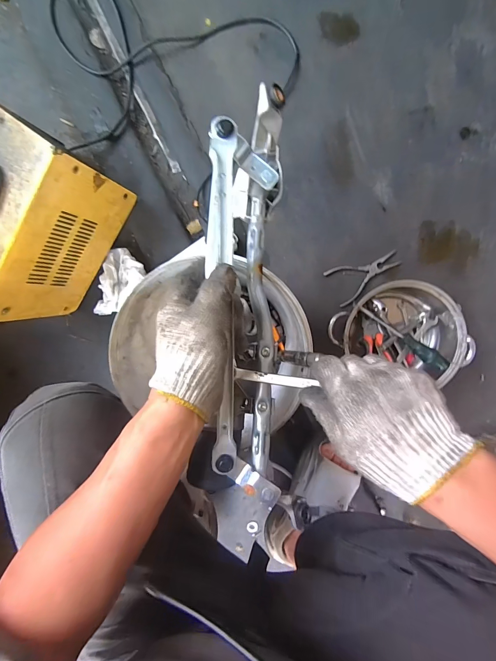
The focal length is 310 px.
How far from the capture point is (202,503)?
2.181 ft

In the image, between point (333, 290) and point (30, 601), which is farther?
point (333, 290)

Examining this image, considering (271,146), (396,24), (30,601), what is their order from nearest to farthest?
(30,601) → (271,146) → (396,24)

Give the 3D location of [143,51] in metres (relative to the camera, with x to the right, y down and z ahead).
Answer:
(-0.207, -0.553, 0.616)

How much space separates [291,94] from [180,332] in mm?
603

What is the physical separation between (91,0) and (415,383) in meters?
0.898

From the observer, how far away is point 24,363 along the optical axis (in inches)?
30.65

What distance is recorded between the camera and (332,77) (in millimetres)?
611

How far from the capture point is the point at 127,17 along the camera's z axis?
612mm

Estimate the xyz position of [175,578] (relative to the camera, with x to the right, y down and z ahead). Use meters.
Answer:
(-0.083, 0.283, 0.356)

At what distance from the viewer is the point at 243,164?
1.086 ft

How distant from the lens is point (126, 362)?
1.445 ft

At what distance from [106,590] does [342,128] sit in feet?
2.552

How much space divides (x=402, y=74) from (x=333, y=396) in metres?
0.693

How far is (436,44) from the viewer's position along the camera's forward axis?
0.602m

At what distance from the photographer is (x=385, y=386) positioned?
0.831 feet

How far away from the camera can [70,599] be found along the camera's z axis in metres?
0.245

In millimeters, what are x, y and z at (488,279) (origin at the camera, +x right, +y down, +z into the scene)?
(484, -102, 627)

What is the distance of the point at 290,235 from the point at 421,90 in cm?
37.0

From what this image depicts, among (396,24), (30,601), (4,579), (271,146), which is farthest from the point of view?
(396,24)

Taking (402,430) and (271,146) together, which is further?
(271,146)

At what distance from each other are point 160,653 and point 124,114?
2.725 feet

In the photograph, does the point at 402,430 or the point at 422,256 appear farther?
the point at 422,256
